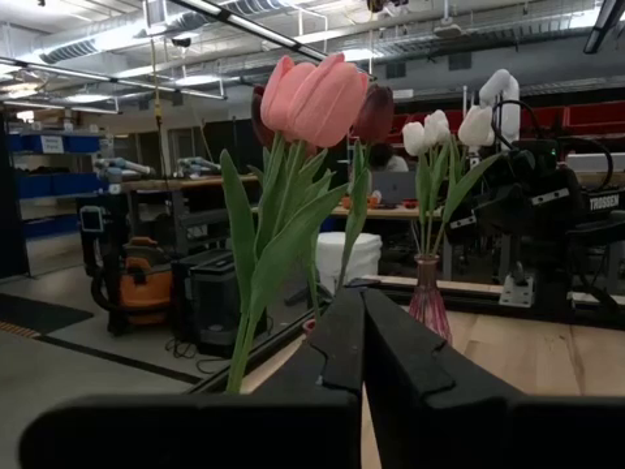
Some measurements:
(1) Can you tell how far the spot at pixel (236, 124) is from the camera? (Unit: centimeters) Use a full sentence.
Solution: Seen from the camera, the spot at pixel (236, 124) lies at a depth of 526 cm.
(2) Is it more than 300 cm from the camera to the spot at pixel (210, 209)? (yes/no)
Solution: yes
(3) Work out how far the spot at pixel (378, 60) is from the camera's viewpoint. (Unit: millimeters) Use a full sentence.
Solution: The camera sees the spot at pixel (378, 60) at a depth of 5179 mm.
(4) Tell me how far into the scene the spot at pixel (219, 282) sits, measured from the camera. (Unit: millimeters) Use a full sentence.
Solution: The z-distance from the camera to the spot at pixel (219, 282) is 2488 mm.
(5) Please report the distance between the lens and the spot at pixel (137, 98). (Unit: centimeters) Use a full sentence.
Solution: The z-distance from the camera to the spot at pixel (137, 98) is 540 cm.
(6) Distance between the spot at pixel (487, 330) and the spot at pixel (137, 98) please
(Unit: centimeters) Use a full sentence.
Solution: The 3D distance between the spot at pixel (487, 330) and the spot at pixel (137, 98) comes to 567 cm.
